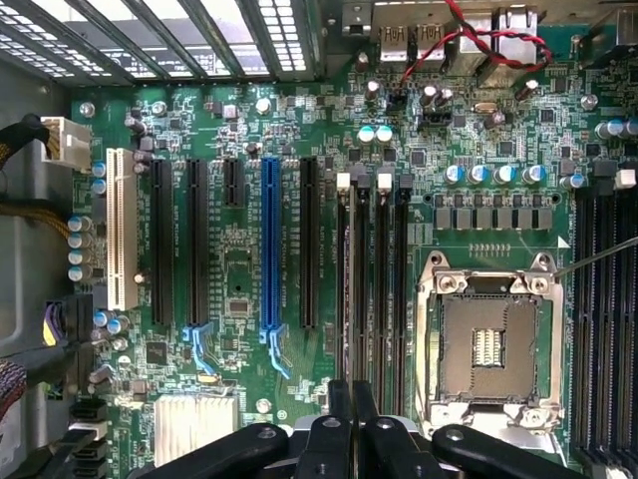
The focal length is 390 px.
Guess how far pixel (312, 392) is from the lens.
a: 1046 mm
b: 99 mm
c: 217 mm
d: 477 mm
c
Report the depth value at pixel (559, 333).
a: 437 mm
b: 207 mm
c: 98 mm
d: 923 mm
b
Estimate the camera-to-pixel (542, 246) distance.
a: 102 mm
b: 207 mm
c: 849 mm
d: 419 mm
b
